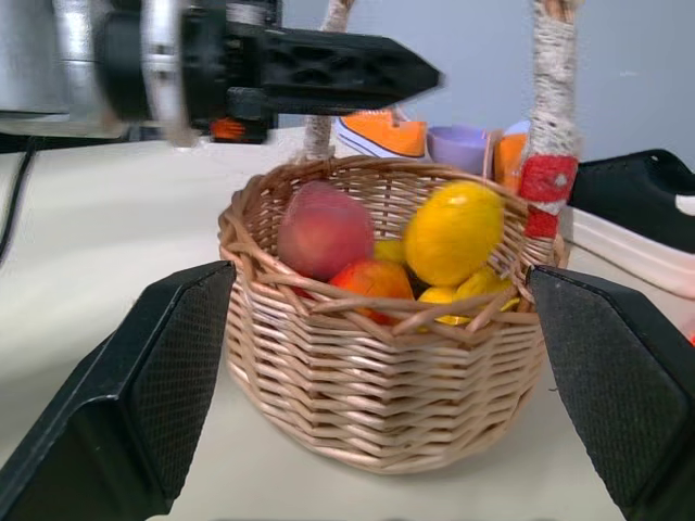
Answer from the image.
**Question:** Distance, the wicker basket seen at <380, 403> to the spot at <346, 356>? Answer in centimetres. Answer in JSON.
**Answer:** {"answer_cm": 2.7}

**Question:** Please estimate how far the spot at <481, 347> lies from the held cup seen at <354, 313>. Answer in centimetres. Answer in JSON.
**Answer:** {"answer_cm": null}

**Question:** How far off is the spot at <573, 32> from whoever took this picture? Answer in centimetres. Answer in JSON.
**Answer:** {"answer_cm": 14.6}

